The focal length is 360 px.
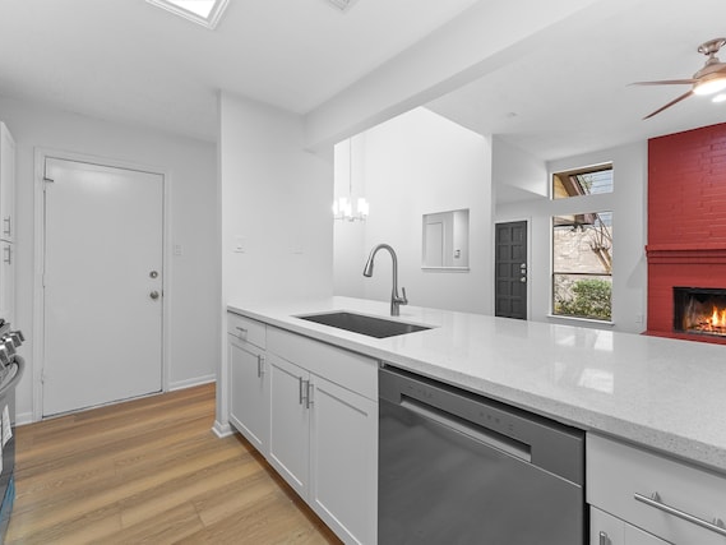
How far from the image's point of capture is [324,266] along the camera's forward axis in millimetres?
3116

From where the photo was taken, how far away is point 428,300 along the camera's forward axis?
218 inches

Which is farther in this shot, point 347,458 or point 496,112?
point 496,112

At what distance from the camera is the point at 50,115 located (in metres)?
2.67

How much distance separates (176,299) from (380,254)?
3.65 meters

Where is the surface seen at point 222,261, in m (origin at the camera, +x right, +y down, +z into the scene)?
(-0.98, -0.08, 2.50)

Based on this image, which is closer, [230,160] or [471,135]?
[230,160]

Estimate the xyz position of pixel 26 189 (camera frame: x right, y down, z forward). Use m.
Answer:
(-2.48, -0.61, 2.58)

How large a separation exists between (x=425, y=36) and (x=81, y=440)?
10.7 ft

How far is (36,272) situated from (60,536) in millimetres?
1953

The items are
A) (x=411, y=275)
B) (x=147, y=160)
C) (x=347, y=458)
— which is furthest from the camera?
(x=411, y=275)

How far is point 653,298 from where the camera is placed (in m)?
4.75

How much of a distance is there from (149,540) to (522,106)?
4.43 metres

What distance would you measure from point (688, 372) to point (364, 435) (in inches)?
37.6

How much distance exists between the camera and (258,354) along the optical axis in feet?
6.72

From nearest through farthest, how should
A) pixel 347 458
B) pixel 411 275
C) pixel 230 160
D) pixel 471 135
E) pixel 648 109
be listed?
pixel 347 458 → pixel 230 160 → pixel 648 109 → pixel 471 135 → pixel 411 275

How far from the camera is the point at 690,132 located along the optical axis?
4.50 metres

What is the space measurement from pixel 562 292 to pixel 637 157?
2.10m

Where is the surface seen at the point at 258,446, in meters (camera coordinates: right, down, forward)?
(-0.60, 0.98, 2.04)

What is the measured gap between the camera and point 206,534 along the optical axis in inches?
61.2

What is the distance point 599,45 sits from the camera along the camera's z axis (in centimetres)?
268

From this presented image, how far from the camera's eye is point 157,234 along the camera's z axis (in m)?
3.15

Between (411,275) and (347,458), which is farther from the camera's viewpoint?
(411,275)
